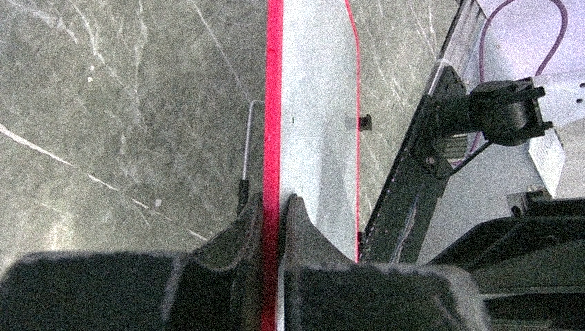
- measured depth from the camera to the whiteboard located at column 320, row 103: 20.2 cm.
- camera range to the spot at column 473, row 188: 58.0 cm.
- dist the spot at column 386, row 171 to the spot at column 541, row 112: 20.5 cm.
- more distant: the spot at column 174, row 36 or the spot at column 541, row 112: The spot at column 541, row 112.
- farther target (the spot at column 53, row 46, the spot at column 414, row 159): The spot at column 414, row 159.
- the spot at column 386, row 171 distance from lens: 45.0 cm.
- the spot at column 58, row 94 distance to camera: 24.2 cm.
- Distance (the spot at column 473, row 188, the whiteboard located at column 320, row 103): 51.4 cm.
